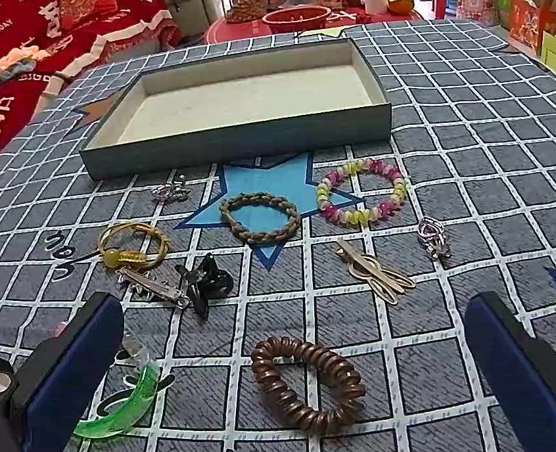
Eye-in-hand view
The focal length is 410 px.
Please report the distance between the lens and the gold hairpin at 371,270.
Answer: 23.6 cm.
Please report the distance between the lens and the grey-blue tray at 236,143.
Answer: 34.1 cm.
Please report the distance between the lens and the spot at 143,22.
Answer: 194.9 cm.
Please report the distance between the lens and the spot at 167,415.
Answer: 18.6 cm.
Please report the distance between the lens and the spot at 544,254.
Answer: 21.7 cm.
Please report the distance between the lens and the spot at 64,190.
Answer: 36.7 cm.
